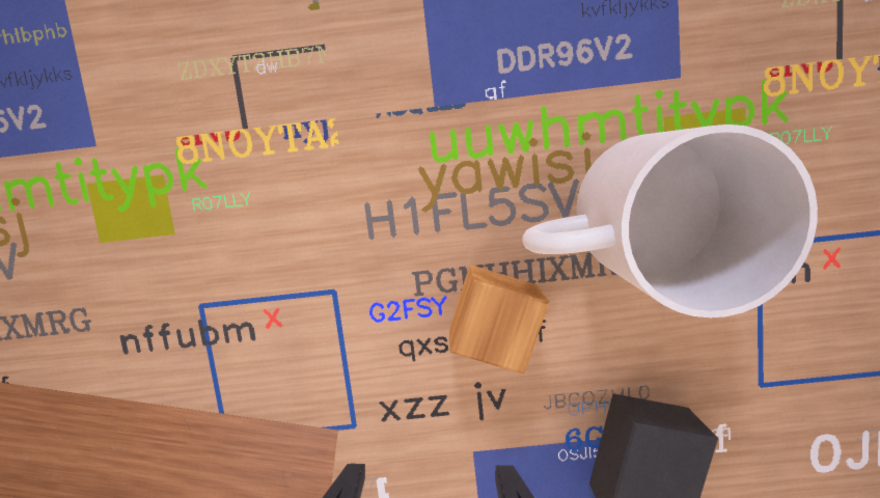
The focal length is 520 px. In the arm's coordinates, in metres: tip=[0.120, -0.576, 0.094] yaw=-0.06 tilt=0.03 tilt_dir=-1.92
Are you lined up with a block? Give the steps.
Block: at (497, 320)
Spot straight below the gripper: (437, 312)
Offset right in the picture ≈ 0.031 m
Offset up in the picture ≈ 0.008 m
Picture right, in the arm's axes = (cos(yaw), sin(yaw)) = (cos(-0.06), sin(-0.06)) = (0.998, -0.060)
Picture up, in the arm's axes = (-sin(yaw), cos(yaw)) = (0.060, 0.998)
Move = offset right × picture right + offset up × picture up = 0.031 × (0.998, -0.060) + 0.008 × (0.060, 0.998) = (0.031, 0.006) m
New position = tip + move = (0.120, -0.576) + (0.031, 0.006) = (0.151, -0.570) m
Distance to move = √(0.031² + 0.006²) = 0.032 m
Lined up (within 0.02 m)? 0.032 ≥ 0.02, so no
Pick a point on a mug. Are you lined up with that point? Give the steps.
Mug: at (693, 217)
Spot straight below the gripper: (437, 312)
Offset right in the picture ≈ 0.140 m
Offset up in the picture ≈ 0.058 m
Picture right, in the arm's axes = (cos(yaw), sin(yaw)) = (cos(-0.06), sin(-0.06)) = (0.998, -0.060)
Picture up, in the arm's axes = (-sin(yaw), cos(yaw)) = (0.060, 0.998)
Move = offset right × picture right + offset up × picture up = 0.140 × (0.998, -0.060) + 0.058 × (0.060, 0.998) = (0.143, 0.049) m
New position = tip + move = (0.120, -0.576) + (0.143, 0.049) = (0.263, -0.527) m
Distance to move = √(0.143² + 0.049²) = 0.151 m
Lined up (within 0.02 m)? 0.151 ≥ 0.02, so no
